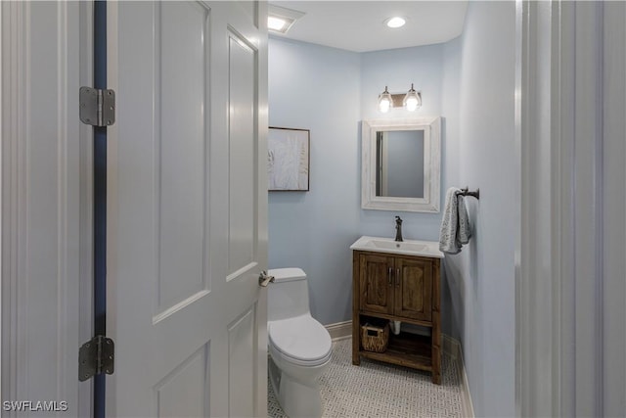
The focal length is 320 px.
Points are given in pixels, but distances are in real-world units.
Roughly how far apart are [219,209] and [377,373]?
1.90m

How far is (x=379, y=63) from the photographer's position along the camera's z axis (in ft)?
9.04

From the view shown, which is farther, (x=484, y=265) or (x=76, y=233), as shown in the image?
(x=484, y=265)

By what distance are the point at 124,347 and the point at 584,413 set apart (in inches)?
32.6

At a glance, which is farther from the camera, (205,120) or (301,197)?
(301,197)

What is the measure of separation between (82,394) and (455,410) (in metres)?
2.03

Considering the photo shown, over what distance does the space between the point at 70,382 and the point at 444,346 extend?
260cm

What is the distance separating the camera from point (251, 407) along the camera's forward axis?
1343 millimetres

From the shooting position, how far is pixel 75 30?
0.67 metres

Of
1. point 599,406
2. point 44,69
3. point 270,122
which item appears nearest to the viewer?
point 599,406

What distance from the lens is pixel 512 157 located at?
89cm

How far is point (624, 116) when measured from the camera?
1.17 feet

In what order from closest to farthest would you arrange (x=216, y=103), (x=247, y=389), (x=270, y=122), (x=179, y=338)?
1. (x=179, y=338)
2. (x=216, y=103)
3. (x=247, y=389)
4. (x=270, y=122)

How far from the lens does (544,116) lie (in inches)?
16.4

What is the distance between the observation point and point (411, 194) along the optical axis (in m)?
2.70

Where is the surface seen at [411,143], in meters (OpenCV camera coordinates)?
(0.83, -0.55, 2.69)

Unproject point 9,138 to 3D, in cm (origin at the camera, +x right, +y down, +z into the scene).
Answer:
(-57, -13, 60)

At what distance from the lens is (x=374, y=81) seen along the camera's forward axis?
279cm

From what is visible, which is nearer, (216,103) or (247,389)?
(216,103)

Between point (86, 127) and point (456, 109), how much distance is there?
2.47 metres

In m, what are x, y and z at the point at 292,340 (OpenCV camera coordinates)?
(-0.12, 0.80, 1.94)

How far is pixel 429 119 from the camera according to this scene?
2.61 meters

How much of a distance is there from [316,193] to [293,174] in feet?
0.85
